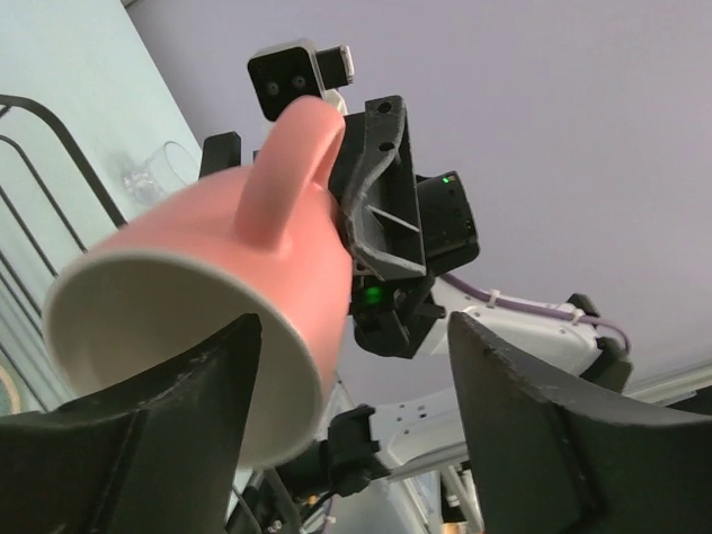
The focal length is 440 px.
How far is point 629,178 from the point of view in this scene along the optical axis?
0.729m

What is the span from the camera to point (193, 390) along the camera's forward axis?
8.9 centimetres

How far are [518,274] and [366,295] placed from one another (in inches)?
21.05

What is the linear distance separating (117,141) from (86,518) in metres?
0.595

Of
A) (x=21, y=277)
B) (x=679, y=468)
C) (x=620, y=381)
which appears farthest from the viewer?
(x=620, y=381)

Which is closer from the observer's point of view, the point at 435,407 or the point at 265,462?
the point at 265,462

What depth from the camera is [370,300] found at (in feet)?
1.120

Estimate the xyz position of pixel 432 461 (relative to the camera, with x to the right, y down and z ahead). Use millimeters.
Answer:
(142, 362, 812)

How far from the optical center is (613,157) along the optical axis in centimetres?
72.3

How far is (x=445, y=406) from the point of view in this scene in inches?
20.04

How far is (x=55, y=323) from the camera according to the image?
0.114 metres

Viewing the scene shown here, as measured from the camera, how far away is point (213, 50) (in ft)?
2.509

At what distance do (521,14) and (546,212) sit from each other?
0.320 meters

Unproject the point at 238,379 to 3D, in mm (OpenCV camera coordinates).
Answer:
(-32, 31, 121)

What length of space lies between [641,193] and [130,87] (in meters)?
0.826

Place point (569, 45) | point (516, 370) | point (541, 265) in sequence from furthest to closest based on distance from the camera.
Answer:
point (541, 265) → point (569, 45) → point (516, 370)

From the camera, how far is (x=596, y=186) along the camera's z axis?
0.739m

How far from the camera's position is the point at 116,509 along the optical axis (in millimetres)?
66

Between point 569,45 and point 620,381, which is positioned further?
point 569,45

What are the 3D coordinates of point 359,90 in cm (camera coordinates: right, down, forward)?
(0.7, -30.1, 75.1)

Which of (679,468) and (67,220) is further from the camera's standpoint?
(67,220)

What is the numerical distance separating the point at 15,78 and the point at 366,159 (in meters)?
0.447

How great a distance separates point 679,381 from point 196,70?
3.411 ft
